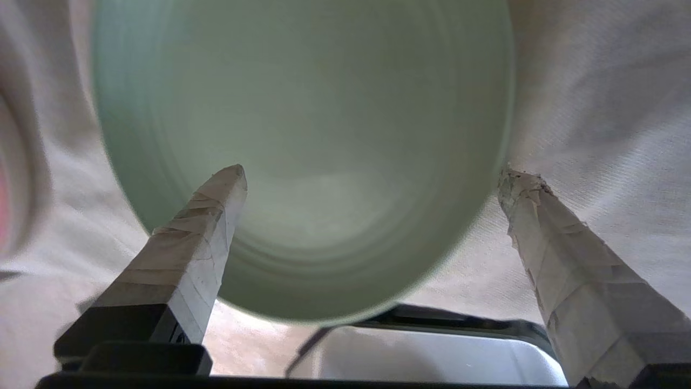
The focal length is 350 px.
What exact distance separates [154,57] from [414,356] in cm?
42.4

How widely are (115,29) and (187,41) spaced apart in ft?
0.103

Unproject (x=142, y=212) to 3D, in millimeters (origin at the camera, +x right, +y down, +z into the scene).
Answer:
(-104, 8, 175)

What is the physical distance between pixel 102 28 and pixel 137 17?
16 mm

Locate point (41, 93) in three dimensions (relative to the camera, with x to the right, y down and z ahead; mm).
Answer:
(-181, -61, 203)

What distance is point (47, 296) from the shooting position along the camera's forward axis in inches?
43.97

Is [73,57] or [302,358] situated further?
[302,358]

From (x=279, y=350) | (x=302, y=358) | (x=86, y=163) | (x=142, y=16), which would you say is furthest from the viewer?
(x=279, y=350)

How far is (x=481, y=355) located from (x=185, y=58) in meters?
0.425

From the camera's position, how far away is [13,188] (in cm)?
21.5

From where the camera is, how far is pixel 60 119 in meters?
0.202

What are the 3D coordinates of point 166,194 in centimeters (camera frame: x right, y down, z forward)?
(-9.7, -0.1, 18.4)

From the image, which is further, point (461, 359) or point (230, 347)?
point (230, 347)

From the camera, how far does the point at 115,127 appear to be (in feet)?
0.567

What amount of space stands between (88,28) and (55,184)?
3.94 inches

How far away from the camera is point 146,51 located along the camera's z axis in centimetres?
17.1

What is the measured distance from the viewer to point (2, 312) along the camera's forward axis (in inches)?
47.97

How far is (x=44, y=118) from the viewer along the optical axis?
0.672ft

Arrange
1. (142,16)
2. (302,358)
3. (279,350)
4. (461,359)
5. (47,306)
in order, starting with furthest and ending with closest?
(47,306) → (279,350) → (302,358) → (461,359) → (142,16)

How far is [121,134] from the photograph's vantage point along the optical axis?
0.175 m

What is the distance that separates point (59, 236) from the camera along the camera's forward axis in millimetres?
228

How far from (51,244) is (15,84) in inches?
4.07

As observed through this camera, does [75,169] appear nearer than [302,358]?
Yes
